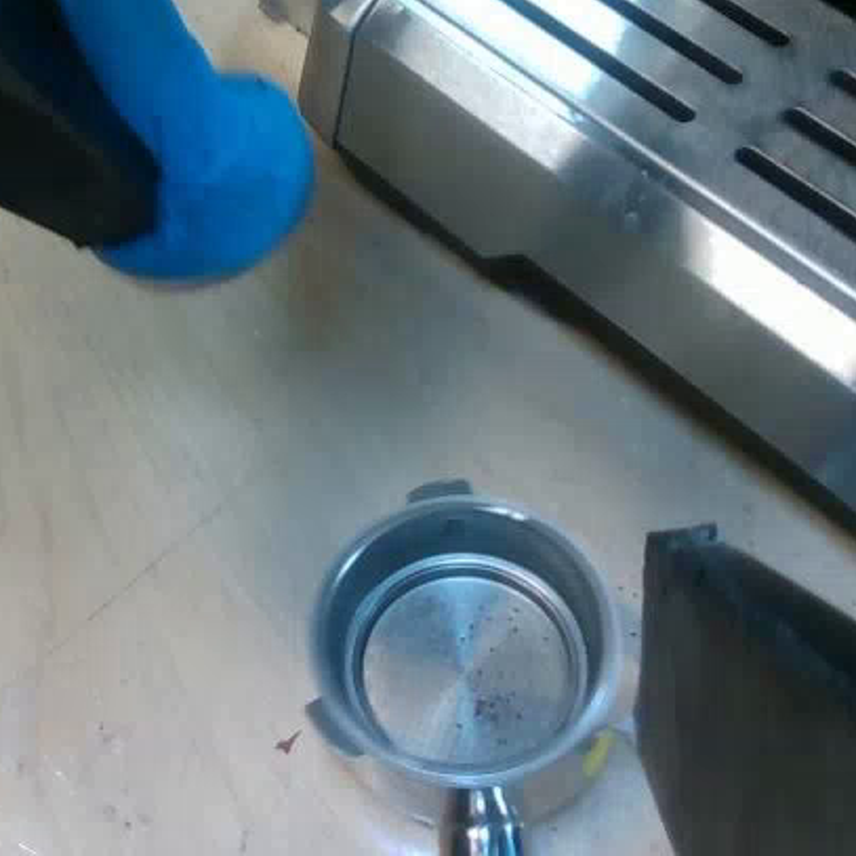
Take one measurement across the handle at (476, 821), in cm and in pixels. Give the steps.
Physical size: about 1.4 cm
Endpoints: (442, 821), (518, 821)
Size in the image = 518 - 442 = 76 px
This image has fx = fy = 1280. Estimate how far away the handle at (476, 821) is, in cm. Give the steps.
Distance = focal length * physical size / size in the image = 1280 * 1.4 / 76 = 23.6 cm
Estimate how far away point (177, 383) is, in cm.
33.2
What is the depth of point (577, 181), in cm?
28.5
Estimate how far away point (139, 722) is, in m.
0.29
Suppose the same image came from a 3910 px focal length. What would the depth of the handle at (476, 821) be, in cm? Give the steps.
Distance = focal length * physical size / size in the image = 3910 * 1.4 / 76 = 72.0 cm
